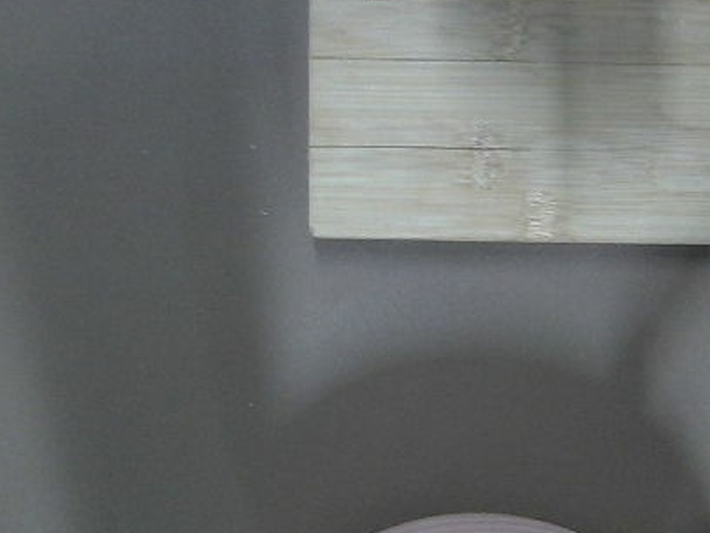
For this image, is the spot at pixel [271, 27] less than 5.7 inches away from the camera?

No.

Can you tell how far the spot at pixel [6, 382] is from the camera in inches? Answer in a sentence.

The camera is separated from the spot at pixel [6, 382] by 13.1 inches.

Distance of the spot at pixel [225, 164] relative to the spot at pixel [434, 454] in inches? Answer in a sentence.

As the crow flies, the spot at pixel [434, 454] to the spot at pixel [225, 164] is 5.6 inches.

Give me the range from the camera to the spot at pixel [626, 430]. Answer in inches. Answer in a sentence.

Looking through the camera, the spot at pixel [626, 430] is about 12.7 inches away.

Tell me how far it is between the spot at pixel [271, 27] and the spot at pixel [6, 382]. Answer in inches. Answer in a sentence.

The real-world distance between the spot at pixel [271, 27] and the spot at pixel [6, 382] is approximately 6.9 inches.

